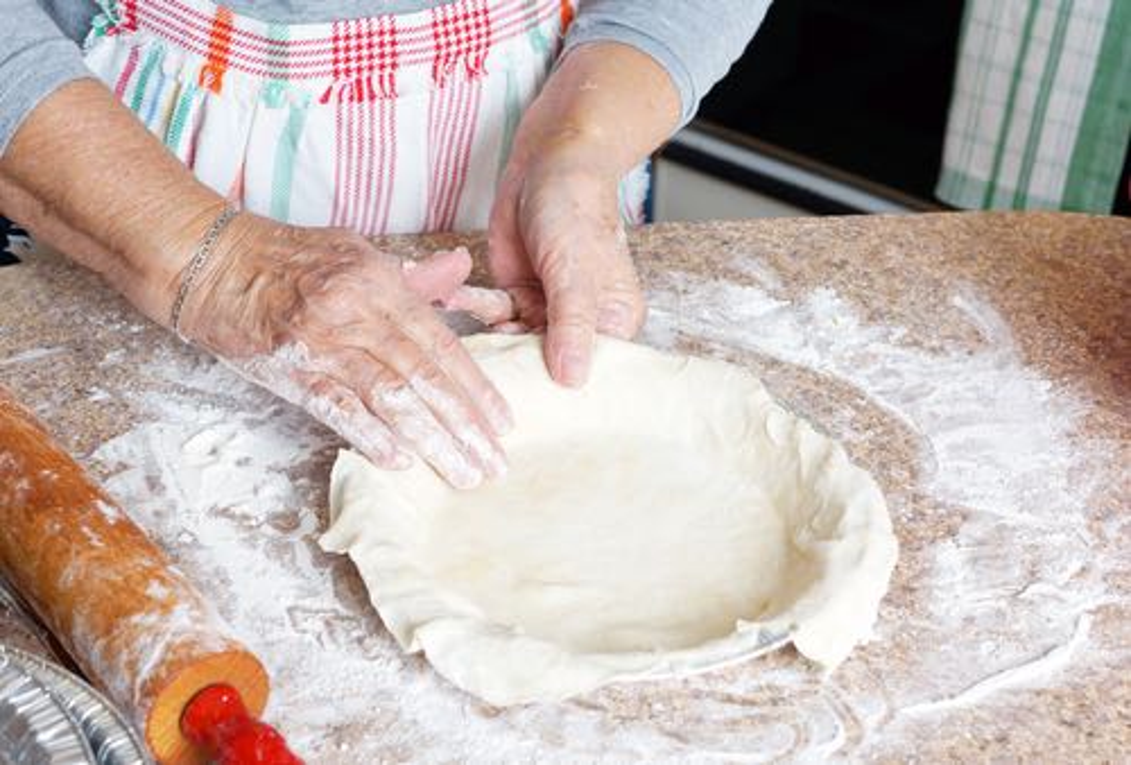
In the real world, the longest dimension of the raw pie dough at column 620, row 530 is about 24.6 cm.
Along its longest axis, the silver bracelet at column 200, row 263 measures 6.4 cm.
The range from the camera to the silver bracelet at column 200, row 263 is 109.9 cm.
